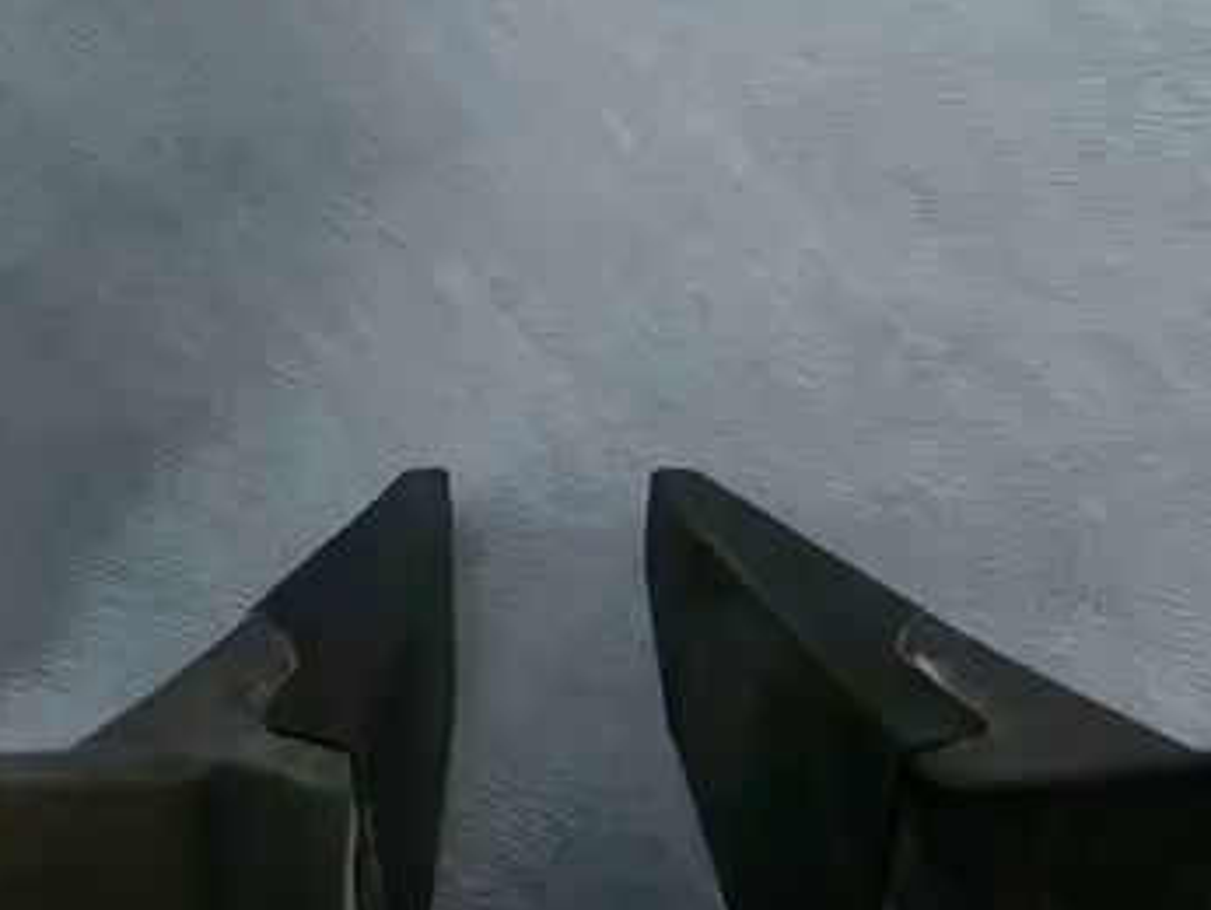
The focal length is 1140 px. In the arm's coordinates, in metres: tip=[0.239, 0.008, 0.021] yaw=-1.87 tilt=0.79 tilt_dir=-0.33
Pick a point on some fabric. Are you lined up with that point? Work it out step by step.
Fabric: at (274, 92)
Spot straight below the gripper: (531, 566)
Gap right in the image: about -0.032 m
Gap up in the image: about 0.058 m
Image right, in the arm's axes = (cos(yaw), sin(yaw)) = (cos(-1.87), sin(-1.87)) = (-0.295, -0.956)
Image up, in the arm's axes = (-sin(yaw), cos(yaw)) = (0.956, -0.295)
Move = gap right * image right + gap up * image up = -0.032 * (-0.295, -0.956) + 0.058 * (0.956, -0.295) = (0.065, 0.013) m
Goal = tip + move = (0.239, 0.008) + (0.065, 0.013) = (0.304, 0.021) m
Distance to move = sqrt(0.065^2 + 0.013^2) = 0.066 m
Lined up (within 0.02 m)? 0.066 >= 0.02, so no
